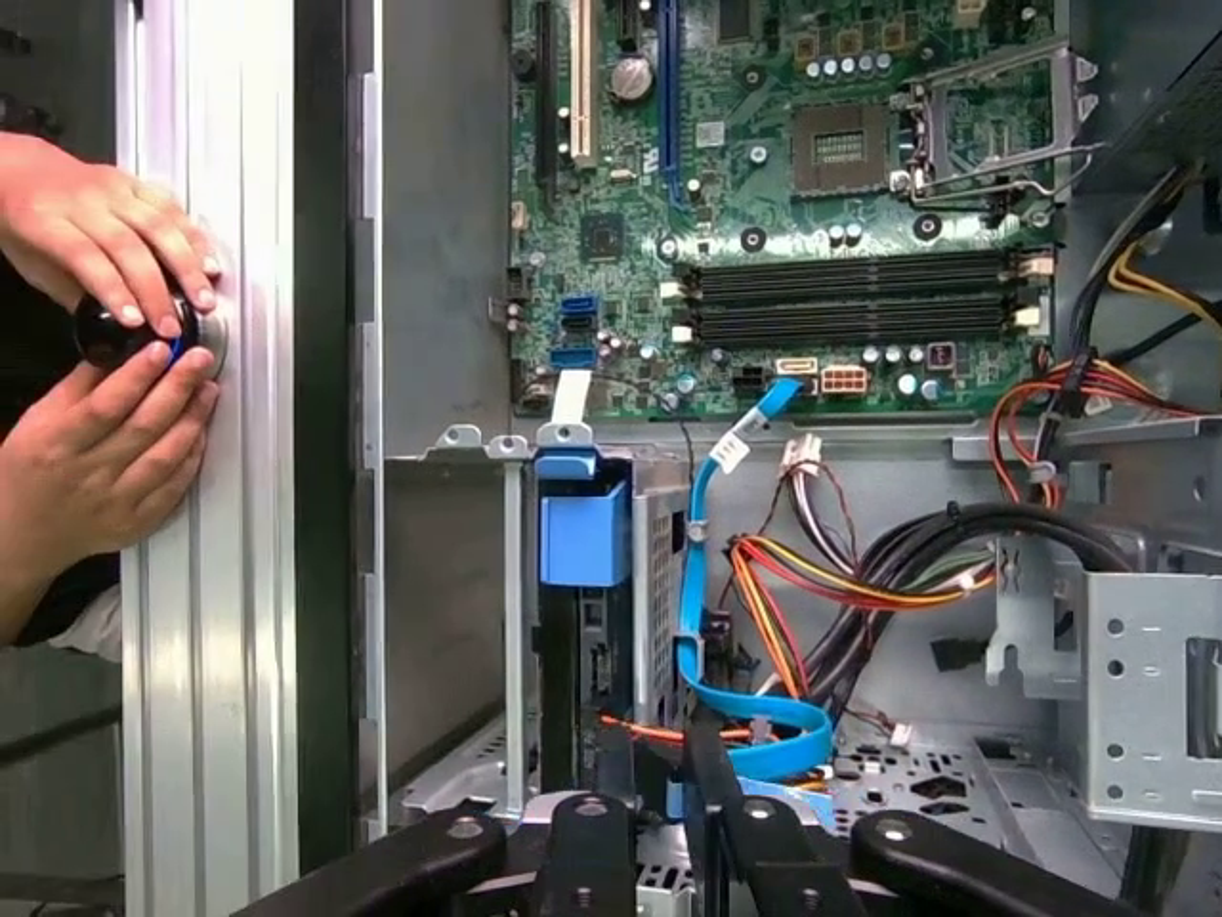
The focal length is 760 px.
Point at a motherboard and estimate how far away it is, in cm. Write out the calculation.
Pixel: (766, 190)
Edge pixels: (512, 210), (1054, 210)
Apparent size = 1054 − 512 = 542 px
Physical size ≈ 24.2 cm
Depth = focal length × physical size / apparent size = 760 × 24.2 / 542 = 33.9 cm
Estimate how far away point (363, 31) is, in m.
0.227
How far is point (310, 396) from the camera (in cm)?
22.7
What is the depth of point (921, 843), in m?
0.103
